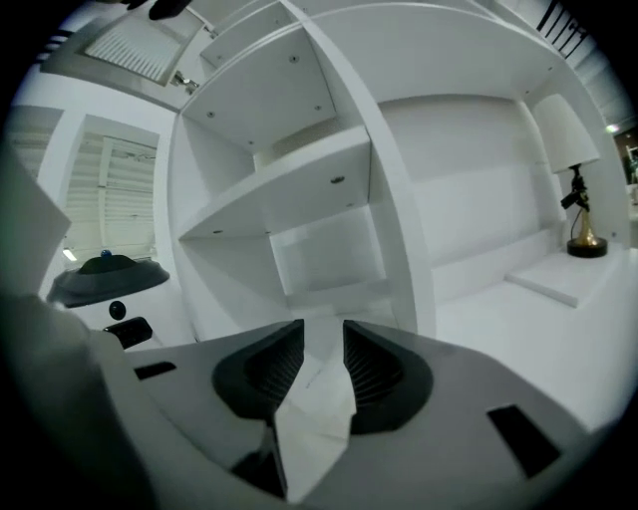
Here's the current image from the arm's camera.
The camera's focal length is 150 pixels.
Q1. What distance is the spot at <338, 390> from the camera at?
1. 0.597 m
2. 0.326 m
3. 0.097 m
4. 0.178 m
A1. 4

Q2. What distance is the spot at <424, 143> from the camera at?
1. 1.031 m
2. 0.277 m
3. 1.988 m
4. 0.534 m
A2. 2

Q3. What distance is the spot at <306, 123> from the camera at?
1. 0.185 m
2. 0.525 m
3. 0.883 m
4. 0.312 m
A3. 4

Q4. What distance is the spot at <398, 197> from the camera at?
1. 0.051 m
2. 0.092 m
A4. 2

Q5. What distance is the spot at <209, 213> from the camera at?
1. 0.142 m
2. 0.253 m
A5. 1

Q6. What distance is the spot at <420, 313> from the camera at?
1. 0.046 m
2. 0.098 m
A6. 2

